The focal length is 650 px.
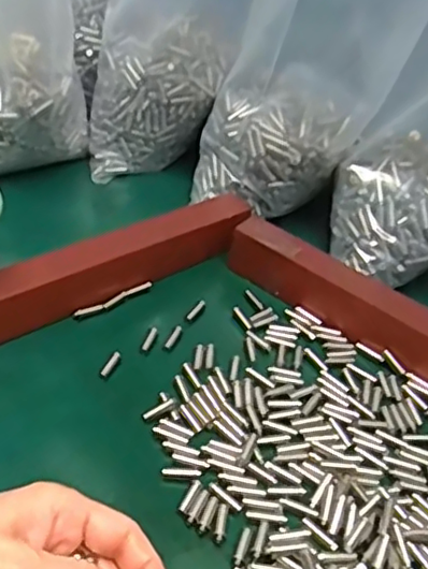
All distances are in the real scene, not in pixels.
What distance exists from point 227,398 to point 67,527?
0.154 meters

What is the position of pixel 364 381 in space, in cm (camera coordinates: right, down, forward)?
(9.6, 6.3, 42.4)

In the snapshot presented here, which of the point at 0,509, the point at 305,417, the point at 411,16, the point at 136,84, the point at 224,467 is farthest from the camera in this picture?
the point at 136,84

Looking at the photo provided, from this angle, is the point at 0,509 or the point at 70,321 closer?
the point at 0,509

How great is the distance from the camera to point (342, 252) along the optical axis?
0.495 meters

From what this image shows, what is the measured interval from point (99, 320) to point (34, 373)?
64 millimetres

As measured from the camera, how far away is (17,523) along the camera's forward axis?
249mm

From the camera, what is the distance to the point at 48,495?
0.265m

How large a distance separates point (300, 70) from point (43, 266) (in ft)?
0.953

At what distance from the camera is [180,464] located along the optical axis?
355 mm

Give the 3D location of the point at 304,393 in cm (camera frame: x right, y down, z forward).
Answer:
(5.7, 6.8, 40.9)

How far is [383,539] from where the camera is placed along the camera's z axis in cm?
33.4

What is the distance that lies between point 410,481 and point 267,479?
0.082 meters

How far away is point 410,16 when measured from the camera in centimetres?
43.7

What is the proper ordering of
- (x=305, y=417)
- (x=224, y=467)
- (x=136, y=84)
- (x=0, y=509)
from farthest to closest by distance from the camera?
(x=136, y=84)
(x=305, y=417)
(x=224, y=467)
(x=0, y=509)

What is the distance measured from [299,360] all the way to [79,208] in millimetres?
250

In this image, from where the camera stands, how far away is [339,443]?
15.07 inches

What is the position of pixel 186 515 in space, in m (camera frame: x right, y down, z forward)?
(-0.014, 0.119, 0.331)

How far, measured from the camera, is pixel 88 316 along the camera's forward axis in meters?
0.435

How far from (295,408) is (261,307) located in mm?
92

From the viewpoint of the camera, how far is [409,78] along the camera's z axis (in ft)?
1.488

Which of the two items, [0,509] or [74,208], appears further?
[74,208]

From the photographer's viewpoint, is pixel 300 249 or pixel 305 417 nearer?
pixel 305 417
